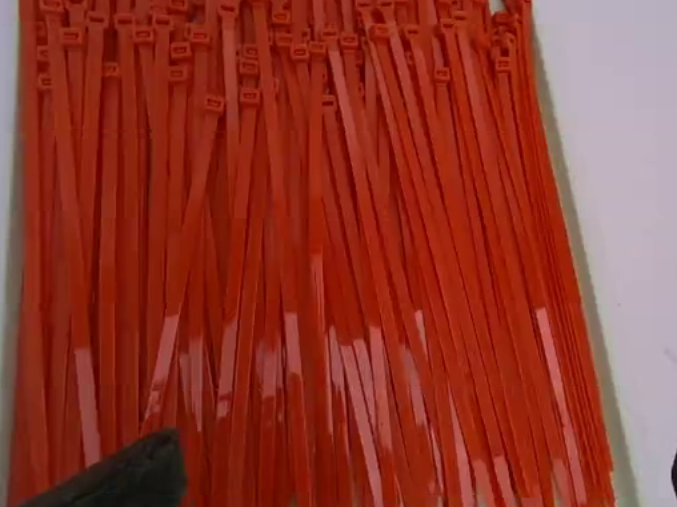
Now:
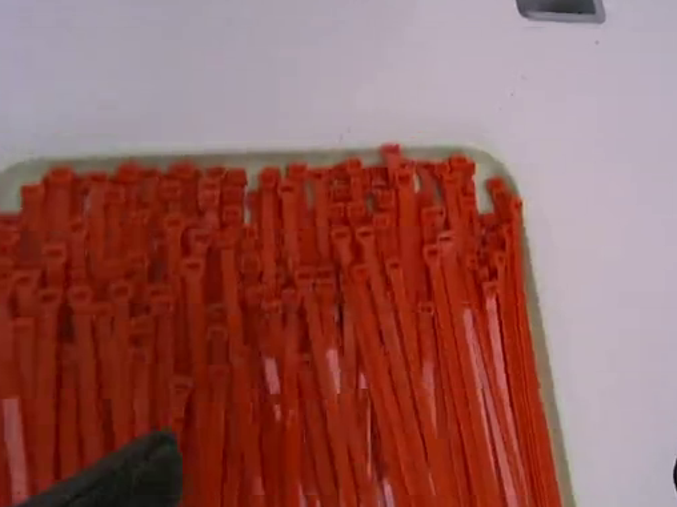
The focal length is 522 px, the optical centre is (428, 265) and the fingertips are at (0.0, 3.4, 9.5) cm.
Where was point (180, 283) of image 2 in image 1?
[216, 21]
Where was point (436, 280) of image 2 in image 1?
[452, 49]
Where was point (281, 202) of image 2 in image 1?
out of view
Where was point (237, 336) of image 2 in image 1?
[268, 74]
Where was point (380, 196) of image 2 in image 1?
out of view
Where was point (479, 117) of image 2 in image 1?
out of view
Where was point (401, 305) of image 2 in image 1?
[419, 64]
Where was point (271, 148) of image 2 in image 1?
out of view
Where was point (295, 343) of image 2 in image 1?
[320, 87]
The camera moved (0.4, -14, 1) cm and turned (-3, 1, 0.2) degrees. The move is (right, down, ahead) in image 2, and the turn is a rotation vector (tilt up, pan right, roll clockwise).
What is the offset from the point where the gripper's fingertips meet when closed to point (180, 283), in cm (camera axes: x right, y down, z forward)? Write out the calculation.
Same point in image 1: (216, 21)
Lens distortion: small
Corrected for the turn = (216, 21) rotated by (3, -1, -0.2) degrees = (199, -14)
Disparity in y = -14 - 283 = -297 px
Pixels from centre = -14 - 265 = -279 px
Depth = (focal length * move down - pixels from centre * move ahead) / disparity = (522 * (-14) - (-279) * 1) / (-297) = (-7308 - (-279)) / (-297) = -7029 / (-297) = 23.7 cm
Right of the camera = (x - centre x) * depth / focal length = (180 - 428) * 23.7 / 522 = -11.3 cm
Down from the camera = (y - centre y) * depth / focal length = (283 - 265) * 23.7 / 522 = 0.8 cm
Offset = (right, down, depth) - fingertips = (-11.3, 0.8, 23.7) - (0.0, 3.4, 9.5) = (-11.3, -2.6, 14.2) cm
Between the fingers? no
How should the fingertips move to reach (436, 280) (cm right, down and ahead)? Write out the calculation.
Same point in image 1: (452, 49)
Lens distortion: small
Corrected for the turn = (452, 49) rotated by (3, -1, -0.2) degrees = (443, 16)
Disparity in y = 16 - 280 = -264 px
Pixels from centre = 16 - 265 = -249 px
Depth = (focal length * move down - pixels from centre * move ahead) / disparity = (522 * (-14) - (-249) * 1) / (-264) = (-7308 - (-249)) / (-264) = -7059 / (-264) = 26.7 cm
Right of the camera = (x - centre x) * depth / focal length = (436 - 428) * 26.7 / 522 = 0.4 cm
Down from the camera = (y - centre y) * depth / focal length = (280 - 265) * 26.7 / 522 = 0.8 cm
Offset = (right, down, depth) - fingertips = (0.4, 0.8, 26.7) - (0.0, 3.4, 9.5) = (0.4, -2.6, 17.2) cm
Between the fingers? no
